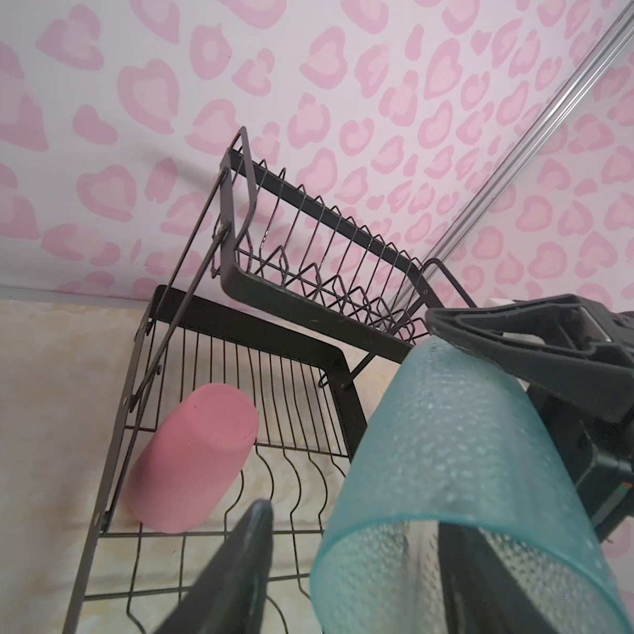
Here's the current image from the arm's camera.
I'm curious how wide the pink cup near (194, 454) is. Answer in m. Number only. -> 0.070
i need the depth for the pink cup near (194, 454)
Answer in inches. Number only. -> 10.1
